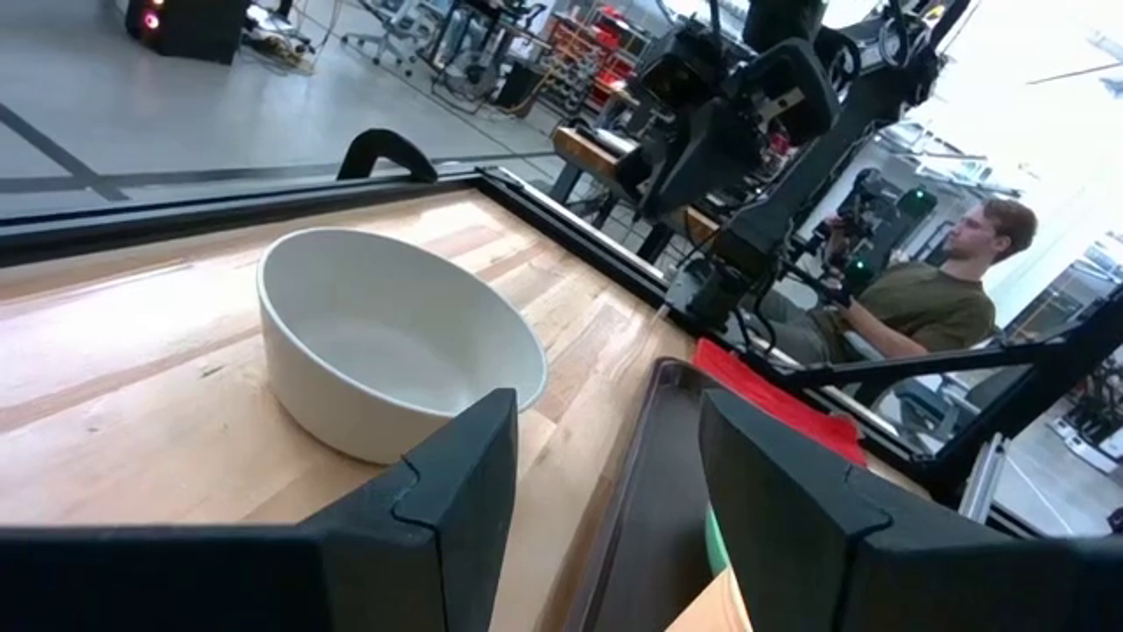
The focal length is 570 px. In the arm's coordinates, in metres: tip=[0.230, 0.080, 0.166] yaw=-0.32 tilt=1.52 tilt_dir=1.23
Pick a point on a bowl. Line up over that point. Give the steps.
Bowl: at (395, 343)
Going straight down, the gripper lands: below the picture
Gap right in the picture ≈ -0.063 m
Gap up in the picture ≈ 0.261 m
Picture right, in the arm's axes = (cos(yaw), sin(yaw)) = (cos(-0.32), sin(-0.32)) = (0.949, -0.315)
Picture up, in the arm's axes = (-sin(yaw), cos(yaw)) = (0.315, 0.949)
Move = gap right × picture right + gap up × picture up = -0.063 × (0.949, -0.315) + 0.261 × (0.315, 0.949) = (0.022, 0.268) m
New position = tip + move = (0.230, 0.080) + (0.022, 0.268) = (0.252, 0.348) m
Length of the move = √(0.022² + 0.268²) = 0.269 m
Already lined up (within 0.02 m)? 0.269 ≥ 0.02, so no
